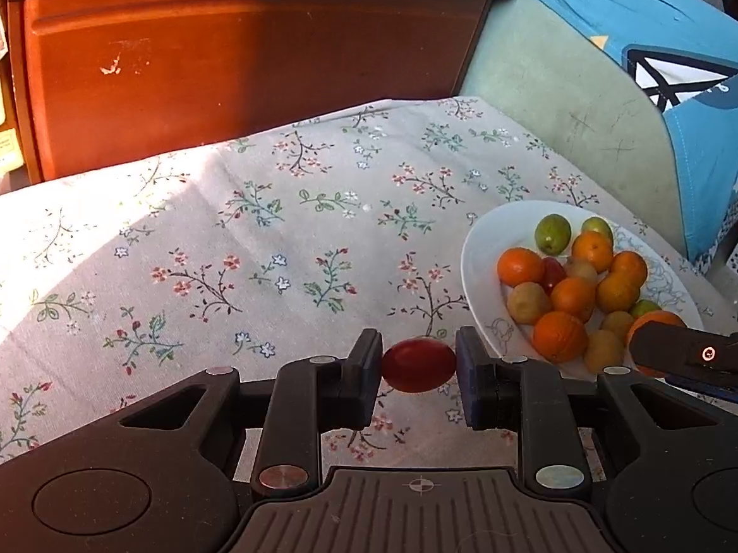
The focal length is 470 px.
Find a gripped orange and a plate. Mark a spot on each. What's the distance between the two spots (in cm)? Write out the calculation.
Gripped orange: pixel (518, 264), depth ~ 30.0 cm
Plate: pixel (508, 226), depth ~ 35.2 cm
Gap across the image ~ 2.4 cm
Depth gap = 35.2 - 30.0 = 5.2 cm
Distance = sqrt(gap across the image**2 + depth gap**2) = sqrt(2.4**2 + 5.2**2) = 5.7 cm
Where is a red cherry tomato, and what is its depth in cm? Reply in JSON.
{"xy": [420, 363], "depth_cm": 14.1}
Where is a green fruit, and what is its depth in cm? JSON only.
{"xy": [553, 232], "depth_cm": 34.1}
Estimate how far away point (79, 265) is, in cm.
22.4
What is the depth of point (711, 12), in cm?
33.7
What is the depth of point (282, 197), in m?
0.33
